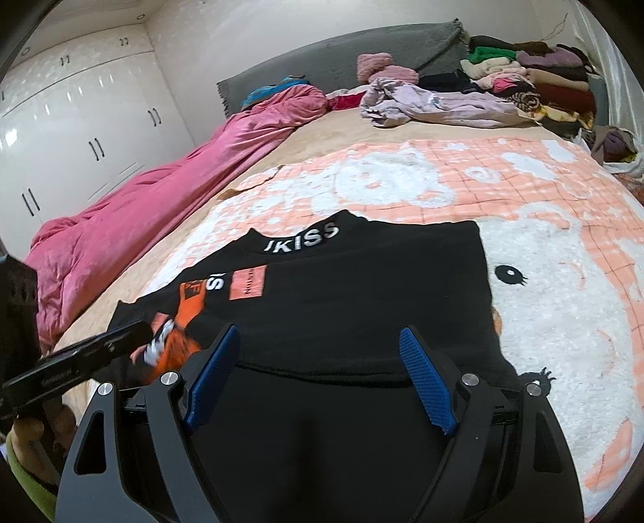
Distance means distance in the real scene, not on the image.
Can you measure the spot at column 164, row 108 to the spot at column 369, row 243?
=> approx 299.2 cm
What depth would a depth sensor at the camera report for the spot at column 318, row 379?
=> I'd say 16.5 cm.
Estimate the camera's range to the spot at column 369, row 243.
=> Around 25.4 cm.
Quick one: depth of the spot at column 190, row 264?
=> I'd say 38.0 cm.
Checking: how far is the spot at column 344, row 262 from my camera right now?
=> The depth is 24.9 cm.
